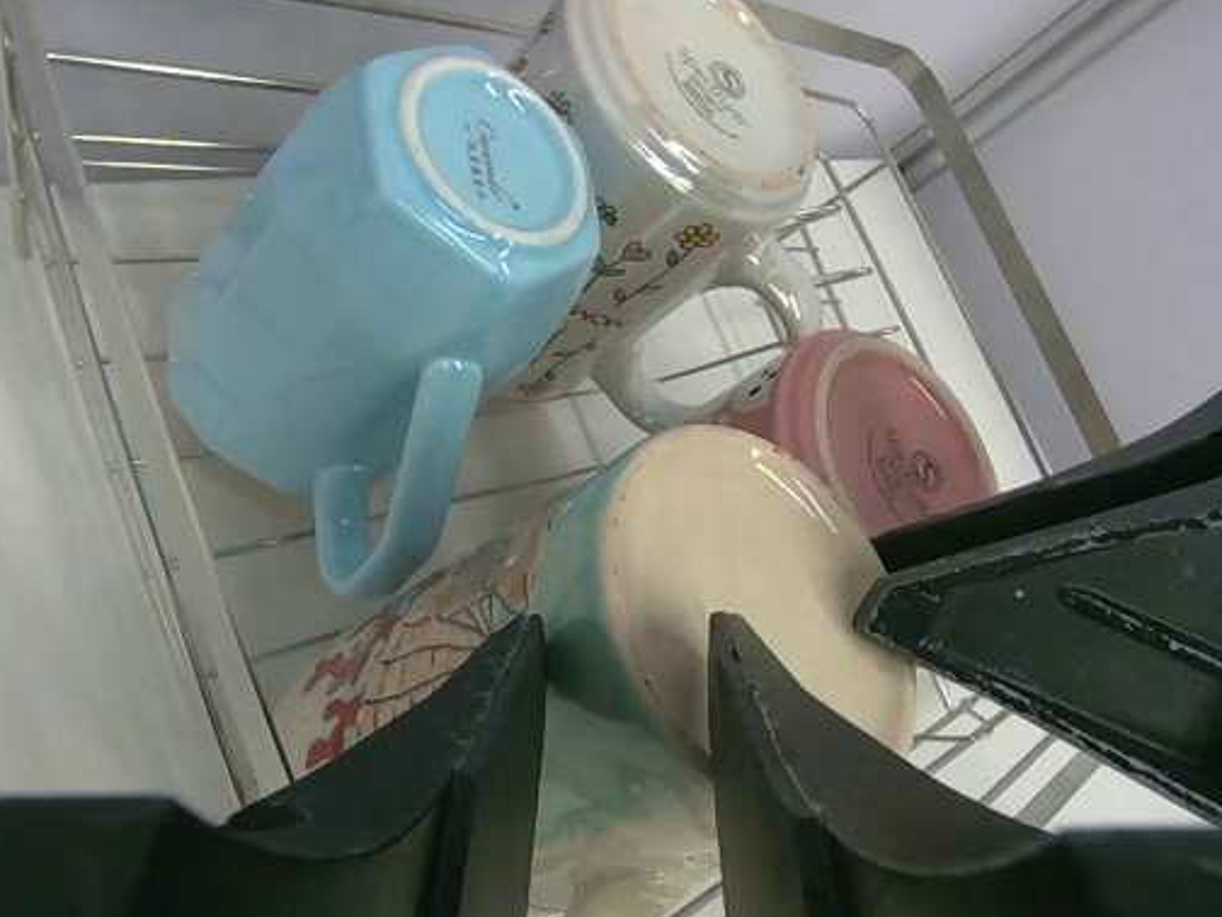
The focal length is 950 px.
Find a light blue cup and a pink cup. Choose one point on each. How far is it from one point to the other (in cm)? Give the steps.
Light blue cup: at (403, 255), depth ≈ 18.8 cm
Pink cup: at (852, 406), depth ≈ 24.4 cm
Difference across the image ≈ 10.5 cm
Depth difference = 24.4 − 18.8 = 5.6 cm
Straight-line distance = √(difference across the image² + depth difference²) = √(10.5² + 5.6²) = 11.9 cm
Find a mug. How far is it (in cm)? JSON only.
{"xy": [699, 522], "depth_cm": 15.7}
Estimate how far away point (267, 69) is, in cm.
28.5
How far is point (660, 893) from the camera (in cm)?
16.6
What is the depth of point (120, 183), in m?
0.289
